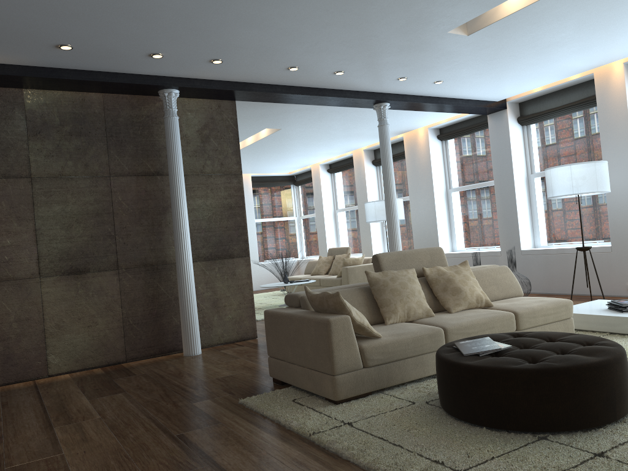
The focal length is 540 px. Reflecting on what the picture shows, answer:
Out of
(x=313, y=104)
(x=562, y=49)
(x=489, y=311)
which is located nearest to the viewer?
(x=489, y=311)

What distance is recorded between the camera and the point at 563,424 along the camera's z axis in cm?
271

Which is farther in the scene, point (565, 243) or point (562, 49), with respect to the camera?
point (565, 243)

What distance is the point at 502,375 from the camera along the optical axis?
2795 millimetres

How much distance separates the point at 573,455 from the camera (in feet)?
8.09

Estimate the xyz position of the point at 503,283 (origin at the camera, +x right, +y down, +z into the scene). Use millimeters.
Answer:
(1810, 455, 5202)

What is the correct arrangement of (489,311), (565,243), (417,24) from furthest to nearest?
(565,243), (417,24), (489,311)

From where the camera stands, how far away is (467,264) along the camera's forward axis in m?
4.99

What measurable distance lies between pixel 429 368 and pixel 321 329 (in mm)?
920

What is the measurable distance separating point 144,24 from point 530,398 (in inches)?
155

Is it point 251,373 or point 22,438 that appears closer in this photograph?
point 22,438

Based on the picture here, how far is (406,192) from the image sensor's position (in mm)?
11250

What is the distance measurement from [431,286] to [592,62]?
411 centimetres

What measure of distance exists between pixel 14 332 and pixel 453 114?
7076 mm

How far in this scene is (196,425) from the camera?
3.47 metres

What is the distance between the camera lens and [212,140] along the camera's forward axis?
6448 millimetres

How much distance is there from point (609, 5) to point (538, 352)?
3.68m

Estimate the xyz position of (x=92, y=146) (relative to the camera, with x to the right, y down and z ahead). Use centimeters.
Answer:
(-235, -94, 576)

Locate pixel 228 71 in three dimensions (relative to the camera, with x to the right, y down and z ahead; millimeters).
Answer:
(-913, -1751, 5806)

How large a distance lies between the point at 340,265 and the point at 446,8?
6.83m

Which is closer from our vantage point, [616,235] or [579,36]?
[579,36]

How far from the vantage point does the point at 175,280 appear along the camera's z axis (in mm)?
6125

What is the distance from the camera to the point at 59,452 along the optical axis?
10.5 ft
